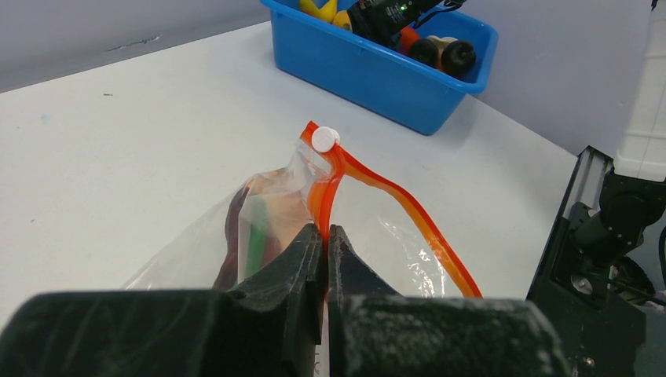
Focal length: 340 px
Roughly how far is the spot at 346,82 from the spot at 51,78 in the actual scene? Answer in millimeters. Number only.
450
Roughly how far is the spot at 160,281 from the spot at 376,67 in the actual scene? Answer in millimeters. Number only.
424
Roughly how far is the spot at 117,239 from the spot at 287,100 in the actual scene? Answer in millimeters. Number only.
342
